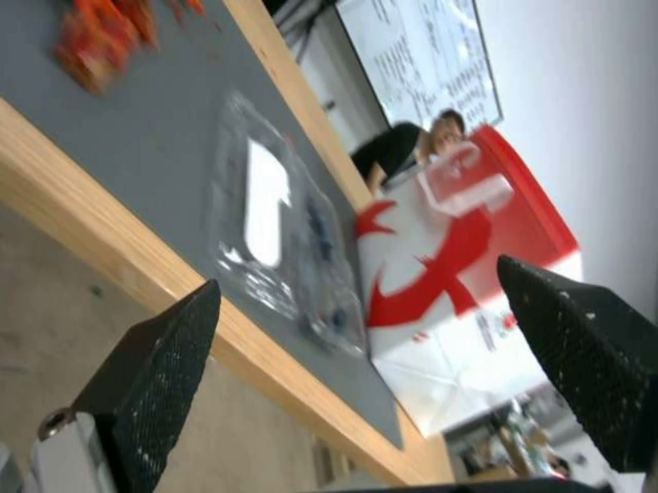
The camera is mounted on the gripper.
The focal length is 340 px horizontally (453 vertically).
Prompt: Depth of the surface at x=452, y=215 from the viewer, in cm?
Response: Somewhere near 51.0cm.

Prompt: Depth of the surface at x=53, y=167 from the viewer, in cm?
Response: Somewhere near 18.3cm.

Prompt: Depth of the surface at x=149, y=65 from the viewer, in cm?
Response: Somewhere near 28.9cm.

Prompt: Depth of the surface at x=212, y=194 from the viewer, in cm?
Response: Somewhere near 29.4cm.

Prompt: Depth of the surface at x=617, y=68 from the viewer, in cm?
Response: Somewhere near 270.5cm.

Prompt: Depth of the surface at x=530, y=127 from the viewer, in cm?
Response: Somewhere near 293.3cm.

